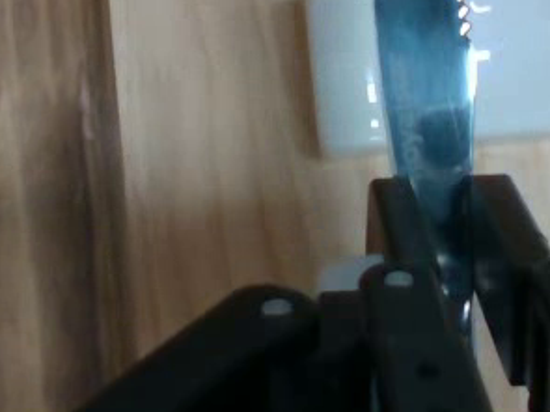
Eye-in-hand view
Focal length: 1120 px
**Is the spot at x=79, y=123 less than 6 inches away from where the picture was taken?**
No.

**Is the spot at x=398, y=306 out past 8 inches from the camera?**
No.

**Of the spot at x=13, y=235 and the spot at x=170, y=123, which sits deeper in the scene?**
The spot at x=170, y=123.

**Which one is closer to the lens, the spot at x=549, y=66 or the spot at x=241, y=299, in this image?**
The spot at x=241, y=299.

**What distance is the spot at x=166, y=327 from the camera at in inches?**
11.9 inches.

**Work out how far the spot at x=549, y=66 is from the spot at x=13, y=235. (Unit: inches)**
5.5 inches.

